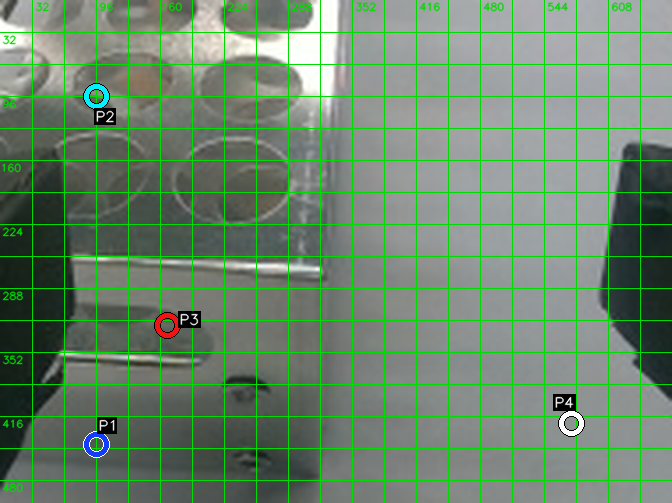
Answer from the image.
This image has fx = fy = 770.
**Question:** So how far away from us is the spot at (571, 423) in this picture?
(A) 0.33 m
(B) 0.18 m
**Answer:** B

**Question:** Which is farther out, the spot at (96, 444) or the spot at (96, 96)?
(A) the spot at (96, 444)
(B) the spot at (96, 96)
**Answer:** A

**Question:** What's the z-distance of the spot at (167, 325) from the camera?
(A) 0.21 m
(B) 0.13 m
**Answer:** B

